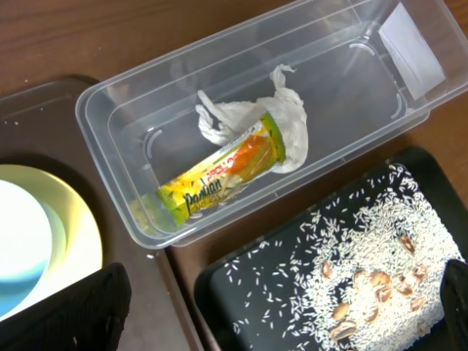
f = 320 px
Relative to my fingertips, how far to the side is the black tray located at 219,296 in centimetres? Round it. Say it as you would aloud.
left by six centimetres
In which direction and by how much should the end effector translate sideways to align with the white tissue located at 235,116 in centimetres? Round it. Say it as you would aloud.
left by five centimetres
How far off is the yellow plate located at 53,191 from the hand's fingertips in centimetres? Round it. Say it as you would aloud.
twenty-nine centimetres
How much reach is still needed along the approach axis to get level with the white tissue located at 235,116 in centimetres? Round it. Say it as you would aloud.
twenty-four centimetres
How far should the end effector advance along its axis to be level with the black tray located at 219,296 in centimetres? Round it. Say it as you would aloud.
sixteen centimetres
